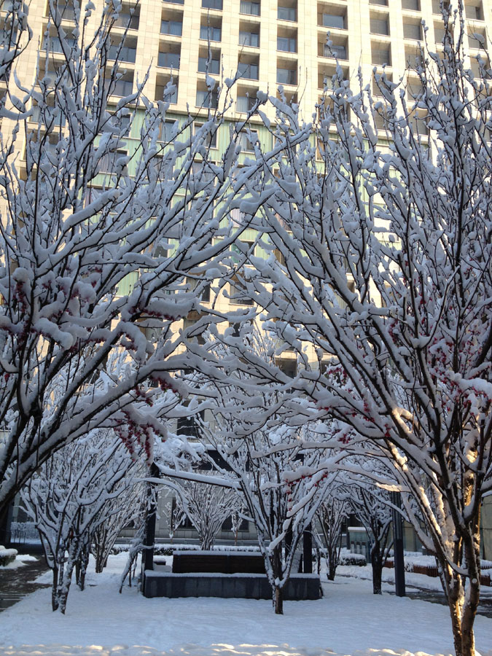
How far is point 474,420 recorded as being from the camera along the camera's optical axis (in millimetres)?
4793

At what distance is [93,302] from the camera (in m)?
3.76

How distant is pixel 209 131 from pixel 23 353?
2265 millimetres

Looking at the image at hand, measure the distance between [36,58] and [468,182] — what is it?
94.7ft

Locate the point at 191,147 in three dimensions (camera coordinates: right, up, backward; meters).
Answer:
(-0.45, 1.47, -4.35)

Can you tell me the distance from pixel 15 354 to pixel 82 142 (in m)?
1.52

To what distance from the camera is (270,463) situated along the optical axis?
1110 centimetres

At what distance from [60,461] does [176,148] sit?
8.59 meters

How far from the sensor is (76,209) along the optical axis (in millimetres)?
4180

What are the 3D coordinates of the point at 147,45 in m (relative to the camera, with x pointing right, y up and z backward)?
(-5.49, 15.76, -29.75)

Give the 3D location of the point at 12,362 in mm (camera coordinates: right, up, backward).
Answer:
(-1607, -239, -3674)

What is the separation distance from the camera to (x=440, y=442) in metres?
4.14

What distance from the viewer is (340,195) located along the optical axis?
5086mm

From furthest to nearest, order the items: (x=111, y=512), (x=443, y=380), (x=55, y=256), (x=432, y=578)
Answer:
(x=432, y=578), (x=111, y=512), (x=443, y=380), (x=55, y=256)

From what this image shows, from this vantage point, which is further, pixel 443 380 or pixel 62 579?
pixel 62 579

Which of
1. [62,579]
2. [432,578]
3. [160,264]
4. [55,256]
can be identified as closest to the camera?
[55,256]

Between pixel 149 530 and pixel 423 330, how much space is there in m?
11.2

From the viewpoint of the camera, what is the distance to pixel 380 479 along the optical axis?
17.6ft

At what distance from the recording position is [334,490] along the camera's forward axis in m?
14.4

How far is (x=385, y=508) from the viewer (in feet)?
49.4

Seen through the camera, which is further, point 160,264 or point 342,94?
point 342,94

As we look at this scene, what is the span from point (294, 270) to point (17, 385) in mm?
2683

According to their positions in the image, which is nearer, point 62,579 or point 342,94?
point 342,94
